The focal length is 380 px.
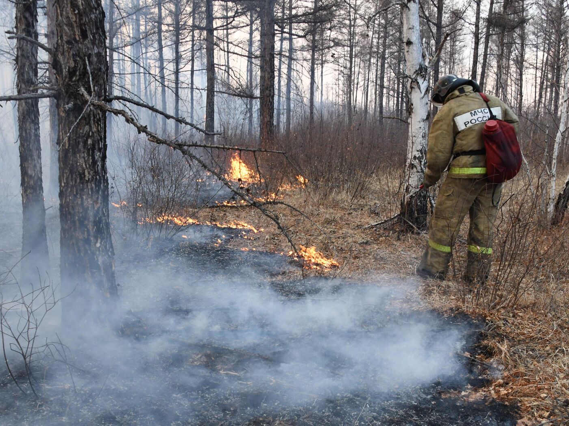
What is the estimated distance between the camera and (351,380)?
9.26 feet

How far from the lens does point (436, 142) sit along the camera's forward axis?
3.97m

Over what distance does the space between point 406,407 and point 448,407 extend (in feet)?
0.92

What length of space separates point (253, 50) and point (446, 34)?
2920 centimetres

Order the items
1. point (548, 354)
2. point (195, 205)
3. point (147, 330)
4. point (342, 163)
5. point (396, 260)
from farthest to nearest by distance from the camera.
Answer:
point (342, 163)
point (195, 205)
point (396, 260)
point (147, 330)
point (548, 354)

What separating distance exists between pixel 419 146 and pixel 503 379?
11.5ft

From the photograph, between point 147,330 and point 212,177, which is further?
point 212,177

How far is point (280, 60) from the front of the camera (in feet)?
36.9

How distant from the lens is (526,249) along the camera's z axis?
12.5ft

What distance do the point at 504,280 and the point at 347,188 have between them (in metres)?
4.60

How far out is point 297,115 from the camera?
10.7 m

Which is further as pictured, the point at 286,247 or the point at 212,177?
the point at 212,177

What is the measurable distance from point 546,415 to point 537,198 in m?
2.04

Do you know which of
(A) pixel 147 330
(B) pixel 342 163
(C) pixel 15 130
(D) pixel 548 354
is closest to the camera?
(D) pixel 548 354

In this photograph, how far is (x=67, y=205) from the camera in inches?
117

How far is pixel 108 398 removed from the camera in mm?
2587

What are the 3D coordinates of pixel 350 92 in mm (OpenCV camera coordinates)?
(2999, -5479, 17408)

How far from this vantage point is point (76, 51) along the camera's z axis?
2767 mm

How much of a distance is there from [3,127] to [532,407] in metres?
36.6

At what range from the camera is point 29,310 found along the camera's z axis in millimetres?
3876

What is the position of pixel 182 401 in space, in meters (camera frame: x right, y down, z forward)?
(-0.69, 1.28, 2.58)

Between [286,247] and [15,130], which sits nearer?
[286,247]

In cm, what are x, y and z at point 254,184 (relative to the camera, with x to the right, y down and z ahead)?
(-64, -61, 819)
